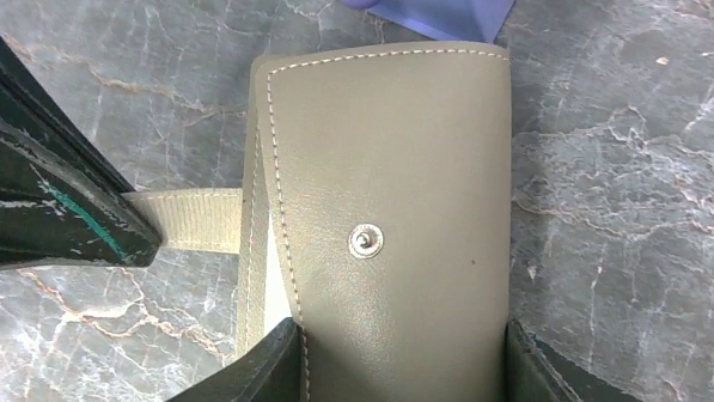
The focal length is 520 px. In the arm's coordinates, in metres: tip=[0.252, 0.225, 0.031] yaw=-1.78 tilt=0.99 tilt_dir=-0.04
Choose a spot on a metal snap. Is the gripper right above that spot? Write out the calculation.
Metal snap: at (364, 239)
Going straight down, the gripper lands at: (408, 327)
Offset right in the picture ≈ -0.005 m
Offset up in the picture ≈ 0.022 m
Picture right, in the arm's axes = (cos(yaw), sin(yaw)) = (cos(-1.78), sin(-1.78)) = (-0.208, -0.978)
Picture up, in the arm's axes = (-sin(yaw), cos(yaw)) = (0.978, -0.208)
Move = offset right × picture right + offset up × picture up = -0.005 × (-0.208, -0.978) + 0.022 × (0.978, -0.208) = (0.023, 0.000) m
New position = tip + move = (0.252, 0.225) + (0.023, 0.000) = (0.275, 0.225) m
Distance to move = √(0.023² + 0.000²) = 0.023 m
Lined up (within 0.02 m)? 0.023 ≥ 0.02, so no
